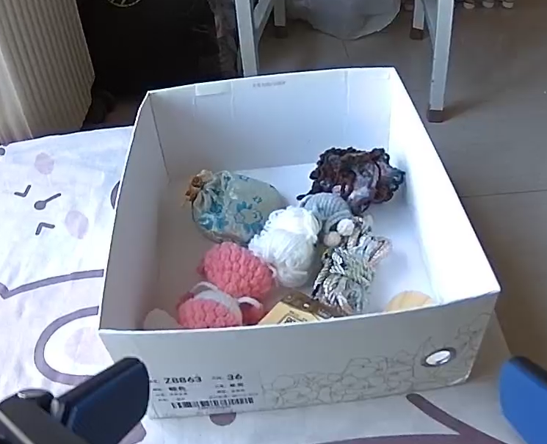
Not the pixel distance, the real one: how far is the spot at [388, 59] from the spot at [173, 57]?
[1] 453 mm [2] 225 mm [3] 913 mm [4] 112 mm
1
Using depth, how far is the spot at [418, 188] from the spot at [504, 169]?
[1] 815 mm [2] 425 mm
2
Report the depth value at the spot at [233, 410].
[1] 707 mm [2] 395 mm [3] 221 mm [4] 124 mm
2
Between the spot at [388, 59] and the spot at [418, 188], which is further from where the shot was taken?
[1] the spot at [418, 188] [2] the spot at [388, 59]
2
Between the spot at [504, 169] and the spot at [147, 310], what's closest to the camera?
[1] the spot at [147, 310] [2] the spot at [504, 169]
1
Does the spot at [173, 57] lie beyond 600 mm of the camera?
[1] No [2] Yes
2
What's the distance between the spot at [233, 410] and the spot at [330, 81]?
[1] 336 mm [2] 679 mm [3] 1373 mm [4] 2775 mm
1
